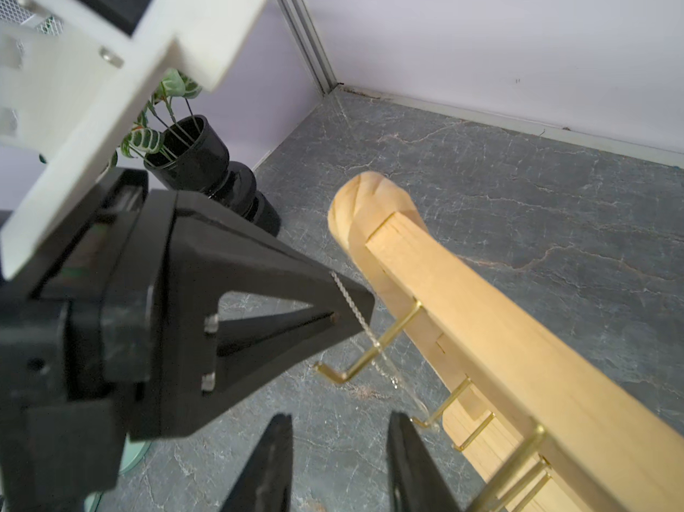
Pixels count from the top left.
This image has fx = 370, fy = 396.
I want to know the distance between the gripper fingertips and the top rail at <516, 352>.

around 5 cm

